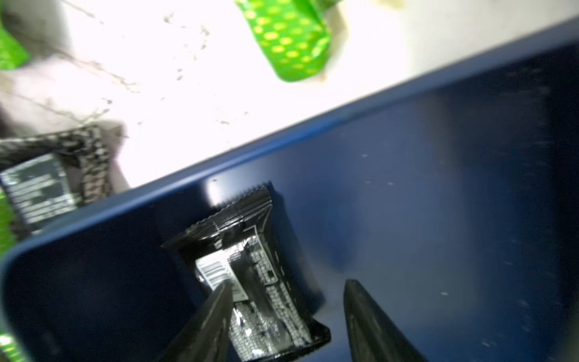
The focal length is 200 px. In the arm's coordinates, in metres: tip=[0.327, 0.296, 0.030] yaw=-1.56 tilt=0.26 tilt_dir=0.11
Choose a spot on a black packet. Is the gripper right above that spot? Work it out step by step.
Black packet: at (228, 248)
Spot straight below the gripper: (288, 293)
Offset right in the image ≈ -0.026 m
Offset up in the image ≈ 0.022 m
Image right, in the arm's axes = (cos(yaw), sin(yaw)) = (cos(-1.56), sin(-1.56)) = (0.011, -1.000)
Image up, in the arm's axes = (-sin(yaw), cos(yaw)) = (1.000, 0.011)
Move = offset right × image right + offset up × image up = -0.026 × (0.011, -1.000) + 0.022 × (1.000, 0.011) = (0.022, 0.026) m
New position = tip + move = (0.327, 0.296) + (0.022, 0.026) = (0.349, 0.322) m
Distance to move = √(0.022² + 0.026²) = 0.034 m
Lined up (within 0.02 m)? 0.034 ≥ 0.02, so no
